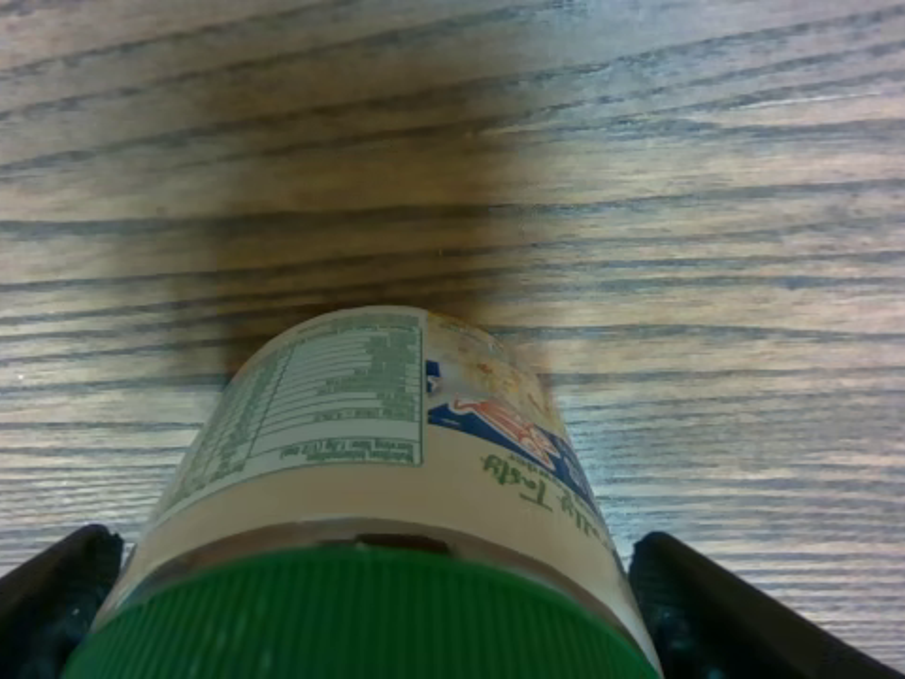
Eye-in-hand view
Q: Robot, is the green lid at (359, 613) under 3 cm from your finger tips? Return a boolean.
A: False
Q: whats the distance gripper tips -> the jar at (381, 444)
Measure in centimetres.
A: 3.2
